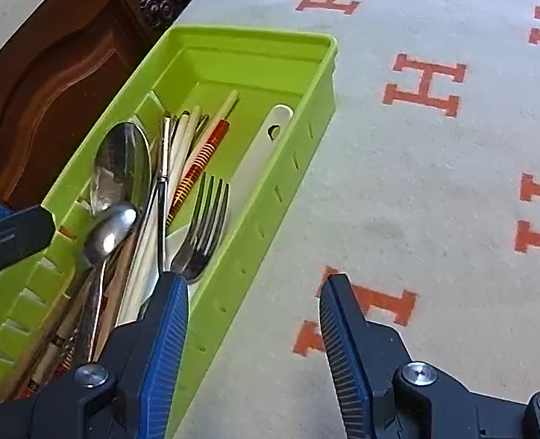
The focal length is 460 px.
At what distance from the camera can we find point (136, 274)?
23.1 centimetres

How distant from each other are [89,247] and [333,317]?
17.6 cm

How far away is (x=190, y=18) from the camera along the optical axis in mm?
366

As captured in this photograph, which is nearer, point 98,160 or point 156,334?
point 156,334

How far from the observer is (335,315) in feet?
0.351

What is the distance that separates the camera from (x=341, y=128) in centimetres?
26.5

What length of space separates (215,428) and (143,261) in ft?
0.304

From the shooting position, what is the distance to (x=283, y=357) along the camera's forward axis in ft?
0.686

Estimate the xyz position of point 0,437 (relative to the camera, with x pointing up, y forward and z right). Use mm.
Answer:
(-41, 67, -48)

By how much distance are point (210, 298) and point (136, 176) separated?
3.42 inches

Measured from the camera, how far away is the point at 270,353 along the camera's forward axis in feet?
0.696

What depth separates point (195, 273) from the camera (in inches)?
9.08

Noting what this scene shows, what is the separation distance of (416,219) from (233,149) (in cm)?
11.6

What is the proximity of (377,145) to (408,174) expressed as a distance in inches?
1.04

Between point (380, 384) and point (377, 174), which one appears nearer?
point (380, 384)

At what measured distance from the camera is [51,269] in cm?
24.4

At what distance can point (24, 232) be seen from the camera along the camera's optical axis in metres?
0.166

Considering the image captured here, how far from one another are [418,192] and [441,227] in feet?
0.077

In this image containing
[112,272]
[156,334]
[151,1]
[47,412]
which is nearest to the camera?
[47,412]

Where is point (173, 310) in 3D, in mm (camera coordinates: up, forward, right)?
(-22, 109, -23)

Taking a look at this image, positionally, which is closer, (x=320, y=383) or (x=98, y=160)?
(x=320, y=383)

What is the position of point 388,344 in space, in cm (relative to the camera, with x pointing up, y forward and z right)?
(-2.7, 9.4, 2.5)

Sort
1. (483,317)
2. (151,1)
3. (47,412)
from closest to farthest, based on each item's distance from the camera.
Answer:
(47,412) < (483,317) < (151,1)
